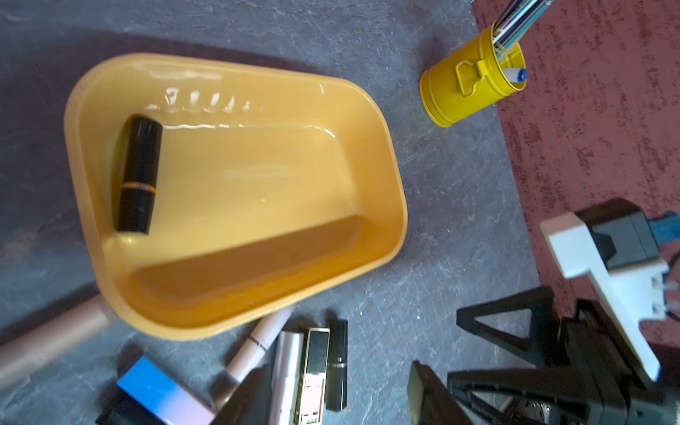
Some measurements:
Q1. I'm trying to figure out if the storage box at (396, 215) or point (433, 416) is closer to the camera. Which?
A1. point (433, 416)

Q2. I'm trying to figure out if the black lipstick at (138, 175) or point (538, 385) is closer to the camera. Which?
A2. point (538, 385)

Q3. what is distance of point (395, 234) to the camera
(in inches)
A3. 11.1

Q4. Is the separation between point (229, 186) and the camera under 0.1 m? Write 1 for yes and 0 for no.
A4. 0

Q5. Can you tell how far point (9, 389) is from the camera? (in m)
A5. 0.161

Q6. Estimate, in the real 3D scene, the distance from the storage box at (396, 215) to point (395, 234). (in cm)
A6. 1.9

